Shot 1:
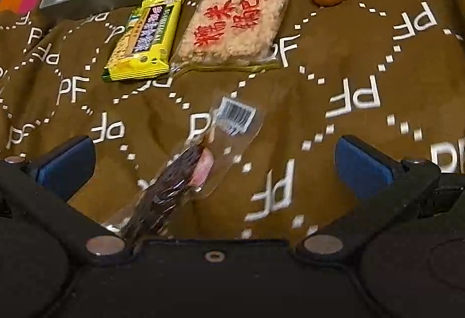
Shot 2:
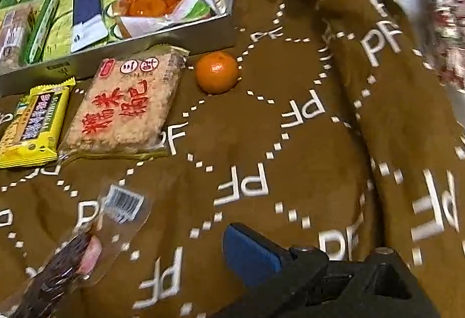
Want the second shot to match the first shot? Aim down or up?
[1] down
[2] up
[1] down
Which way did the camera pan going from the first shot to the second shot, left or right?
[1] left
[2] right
[2] right
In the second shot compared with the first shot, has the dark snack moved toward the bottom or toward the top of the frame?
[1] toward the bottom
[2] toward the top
[1] toward the bottom
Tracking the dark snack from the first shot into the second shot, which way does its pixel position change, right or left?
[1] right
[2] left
[2] left
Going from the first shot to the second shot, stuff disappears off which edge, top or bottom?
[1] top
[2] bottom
[2] bottom
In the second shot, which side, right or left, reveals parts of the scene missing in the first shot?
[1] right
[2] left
[1] right
